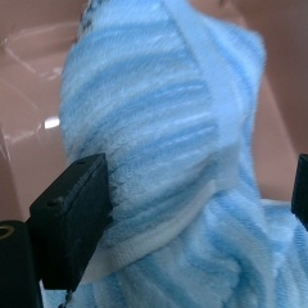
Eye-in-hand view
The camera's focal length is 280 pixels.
### What's the camera's distance to the cloth at 175,147 in inches? Leave out the unit.
3.6

### What's the camera depth reading for the surface at 291,13 in inches? Leave out the unit.
6.1

### The surface at 62,280 nearer to the lens than the surface at 258,25? True or false?
true

### From the camera, how far is the surface at 175,289 in inches? Leave out the unit.
3.4

### How far from the camera would you say the surface at 175,83 is in inches? Leave out the unit.
3.8

### distance from camera to the surface at 156,157 in inches? Leave out the unit.
3.6

### Find the distance between the surface at 135,277 and the camera. (in inches) Leave out the unit.
3.5

